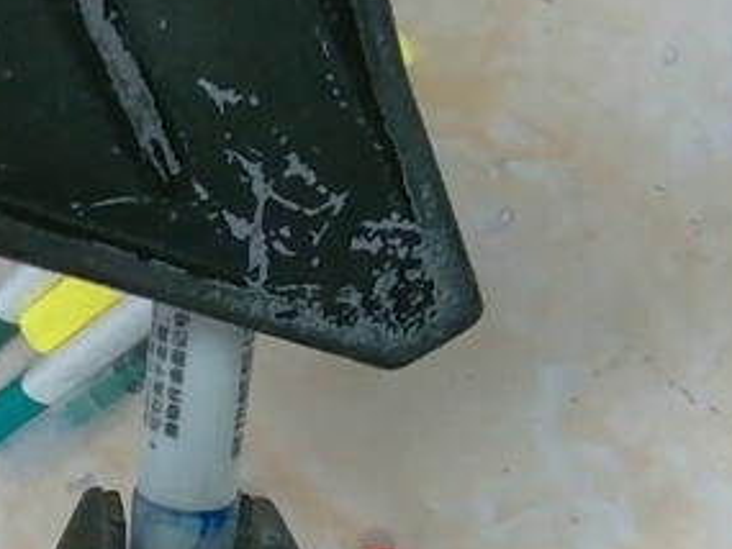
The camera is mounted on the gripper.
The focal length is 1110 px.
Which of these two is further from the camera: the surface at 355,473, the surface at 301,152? The surface at 355,473.
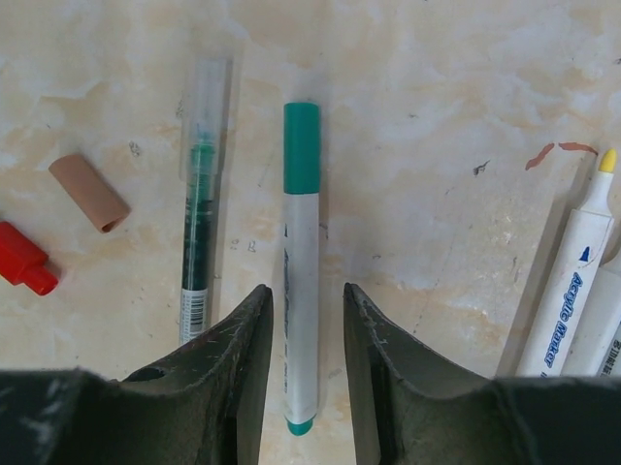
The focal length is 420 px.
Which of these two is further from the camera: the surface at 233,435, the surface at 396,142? The surface at 396,142.
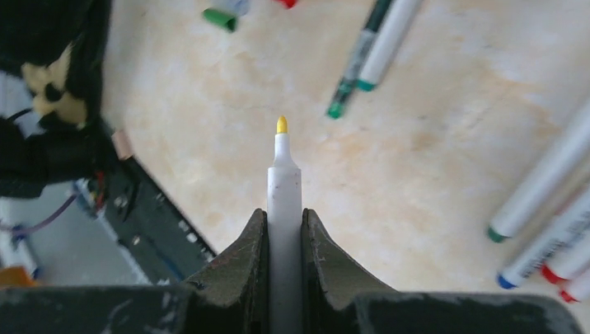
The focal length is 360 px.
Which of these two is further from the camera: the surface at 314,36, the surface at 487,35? The surface at 314,36.
